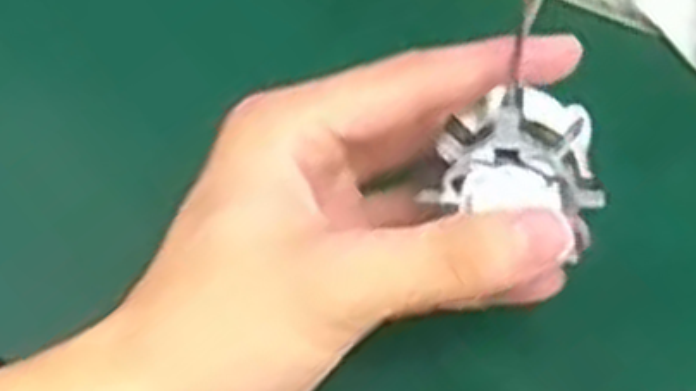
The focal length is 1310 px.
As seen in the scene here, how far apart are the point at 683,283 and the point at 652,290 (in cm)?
1.0

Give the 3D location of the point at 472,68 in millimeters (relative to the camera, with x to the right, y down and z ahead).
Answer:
(31, -32, 331)

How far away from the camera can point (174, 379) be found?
30.5 centimetres

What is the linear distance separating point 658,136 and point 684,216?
0.028 meters

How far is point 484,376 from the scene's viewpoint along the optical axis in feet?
1.220

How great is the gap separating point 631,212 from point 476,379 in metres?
0.068

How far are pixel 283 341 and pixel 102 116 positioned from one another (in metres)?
0.316

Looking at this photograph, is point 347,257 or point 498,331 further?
point 498,331

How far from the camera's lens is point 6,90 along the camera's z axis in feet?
1.960

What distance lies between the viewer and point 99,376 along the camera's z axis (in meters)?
0.307

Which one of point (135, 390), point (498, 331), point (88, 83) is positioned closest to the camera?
point (135, 390)

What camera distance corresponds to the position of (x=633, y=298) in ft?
1.225

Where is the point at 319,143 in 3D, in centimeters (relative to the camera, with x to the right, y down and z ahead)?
(-0.7, -1.3, 33.3)

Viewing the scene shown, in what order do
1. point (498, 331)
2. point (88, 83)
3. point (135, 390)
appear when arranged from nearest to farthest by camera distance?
point (135, 390) → point (498, 331) → point (88, 83)

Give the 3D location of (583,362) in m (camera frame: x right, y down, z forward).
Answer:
(0.067, 0.047, 0.369)

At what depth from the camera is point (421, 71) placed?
0.332 meters

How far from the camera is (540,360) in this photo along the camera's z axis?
371 millimetres

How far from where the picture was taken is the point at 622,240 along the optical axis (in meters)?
0.381

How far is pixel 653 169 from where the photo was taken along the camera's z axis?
1.291 ft

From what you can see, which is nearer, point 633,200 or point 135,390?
point 135,390

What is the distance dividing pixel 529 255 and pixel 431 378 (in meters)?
0.078

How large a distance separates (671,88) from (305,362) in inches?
6.86
